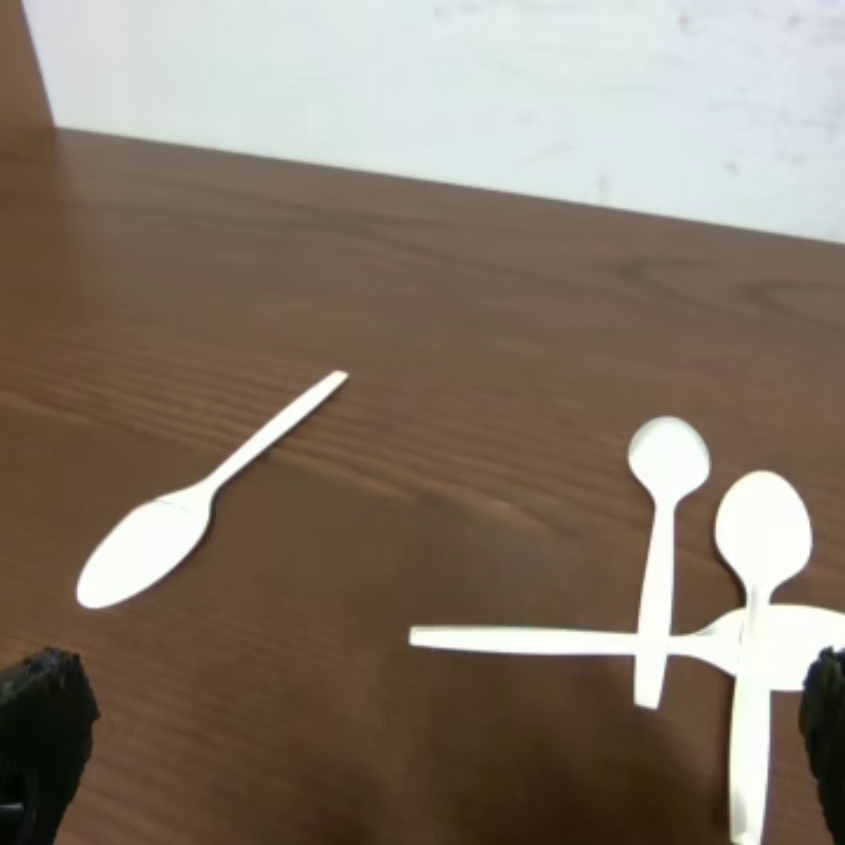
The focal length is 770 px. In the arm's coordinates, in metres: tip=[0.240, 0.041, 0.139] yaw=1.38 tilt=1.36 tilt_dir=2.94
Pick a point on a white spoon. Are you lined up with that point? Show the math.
White spoon: pixel (759, 517)
Going straight down, the gripper lands: below the picture
Offset right in the picture ~ 0.143 m
Offset up in the picture ~ 0.175 m
Picture right, in the arm's axes = (cos(yaw), sin(yaw)) = (cos(1.38), sin(1.38)) = (0.190, 0.982)
Picture up, in the arm's axes = (-sin(yaw), cos(yaw)) = (-0.982, 0.190)
Move = offset right * picture right + offset up * picture up = 0.143 * (0.190, 0.982) + 0.175 * (-0.982, 0.190) = (-0.145, 0.174) m
Goal = tip + move = (0.240, 0.041) + (-0.145, 0.174) = (0.095, 0.215) m
Distance to move = sqrt((-0.145)**2 + 0.174**2) = 0.226 m
Lined up (within 0.02 m)? 0.226 >= 0.02, so no
